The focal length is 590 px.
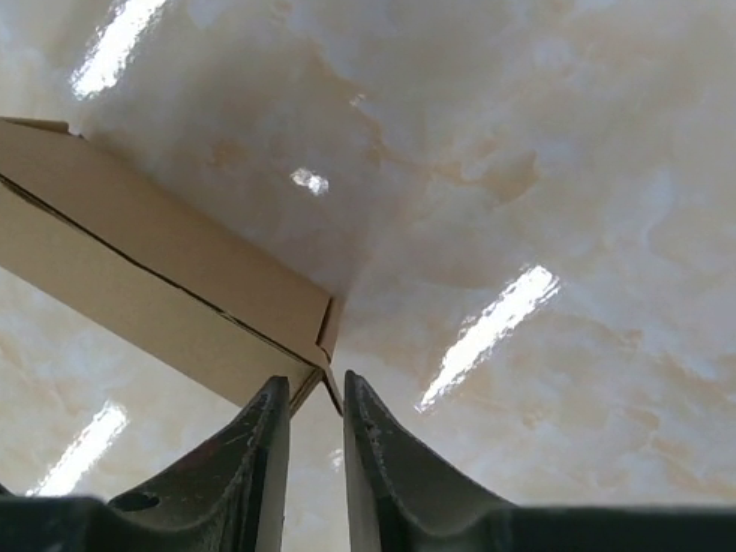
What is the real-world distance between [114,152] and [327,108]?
0.300ft

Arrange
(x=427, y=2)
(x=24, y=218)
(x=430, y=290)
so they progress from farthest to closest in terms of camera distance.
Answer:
(x=430, y=290) → (x=427, y=2) → (x=24, y=218)

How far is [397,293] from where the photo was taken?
0.792ft

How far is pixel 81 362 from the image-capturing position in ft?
0.864

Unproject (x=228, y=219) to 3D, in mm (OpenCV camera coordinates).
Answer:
(-58, -23, 242)

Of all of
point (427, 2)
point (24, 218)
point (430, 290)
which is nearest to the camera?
point (24, 218)

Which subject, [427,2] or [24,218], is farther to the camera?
[427,2]

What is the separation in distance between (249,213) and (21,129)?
0.285 feet

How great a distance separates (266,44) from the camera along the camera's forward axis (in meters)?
0.227

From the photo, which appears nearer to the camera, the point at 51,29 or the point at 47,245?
the point at 47,245

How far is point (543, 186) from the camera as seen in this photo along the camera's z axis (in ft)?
0.746

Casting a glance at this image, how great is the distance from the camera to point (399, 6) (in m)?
0.220

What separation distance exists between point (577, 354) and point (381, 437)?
16.0 cm

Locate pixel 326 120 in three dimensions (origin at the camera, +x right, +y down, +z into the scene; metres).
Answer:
(-0.017, -0.060, 0.230)

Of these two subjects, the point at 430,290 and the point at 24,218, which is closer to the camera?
the point at 24,218

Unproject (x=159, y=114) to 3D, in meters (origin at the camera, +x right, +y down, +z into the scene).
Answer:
(-0.085, -0.065, 0.237)

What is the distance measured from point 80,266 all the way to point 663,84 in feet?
0.665

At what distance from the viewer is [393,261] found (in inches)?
9.41

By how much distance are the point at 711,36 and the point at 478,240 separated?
0.103 metres

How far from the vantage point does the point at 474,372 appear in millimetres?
245

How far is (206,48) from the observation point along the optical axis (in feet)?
0.753

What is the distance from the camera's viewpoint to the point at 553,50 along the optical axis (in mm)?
218

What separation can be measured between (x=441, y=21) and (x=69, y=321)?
0.664 feet
